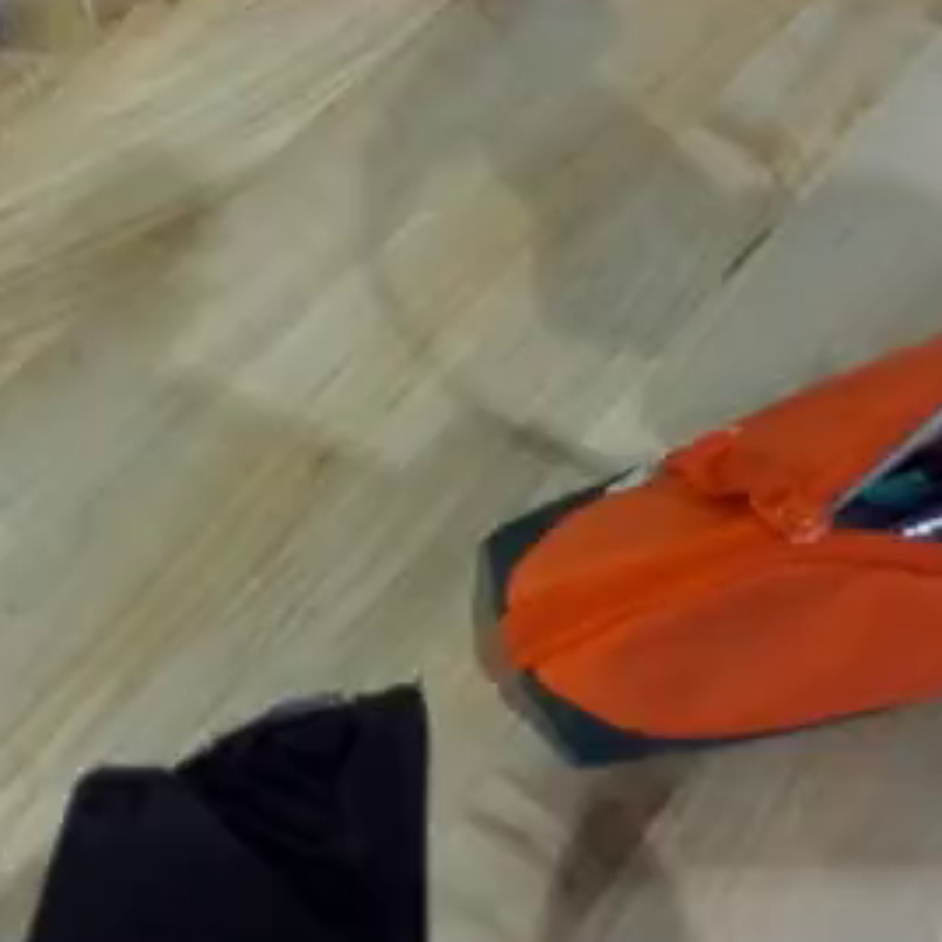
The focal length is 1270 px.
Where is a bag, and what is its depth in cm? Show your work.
Position in the image: (716, 618)
Opposite edges: (816, 384), (921, 699)
Apparent size = sqrt((921 - 816)^2 + (699 - 384)^2) = 332 px
Real size: about 9.0 cm
Distance from the camera = focal length * real size / apparent size = 1270 * 9.0 / 332 = 34.4 cm
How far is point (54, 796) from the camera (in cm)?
33.9
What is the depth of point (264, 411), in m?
0.387
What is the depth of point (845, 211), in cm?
46.6
